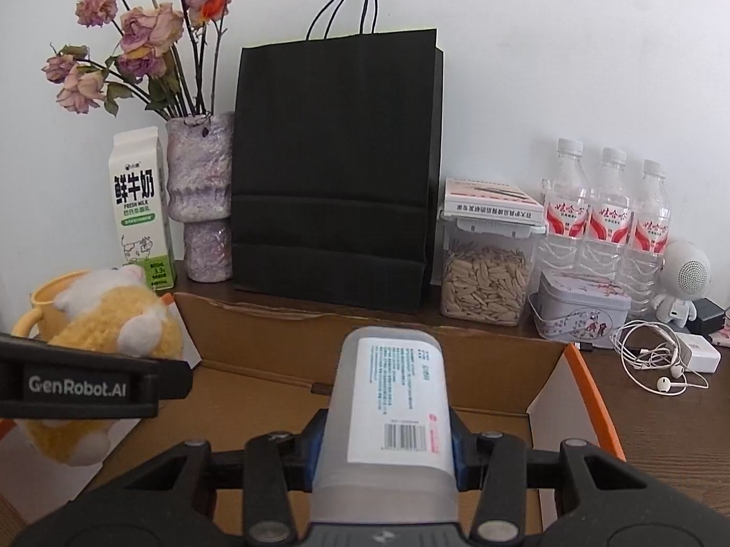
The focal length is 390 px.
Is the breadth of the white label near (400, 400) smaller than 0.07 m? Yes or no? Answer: Yes
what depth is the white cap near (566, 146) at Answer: Somewhere near 0.406 m.
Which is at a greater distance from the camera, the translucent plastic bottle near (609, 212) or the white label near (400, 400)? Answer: The translucent plastic bottle sits farther back.
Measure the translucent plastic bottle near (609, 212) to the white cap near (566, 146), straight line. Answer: Just about 0.098 m.
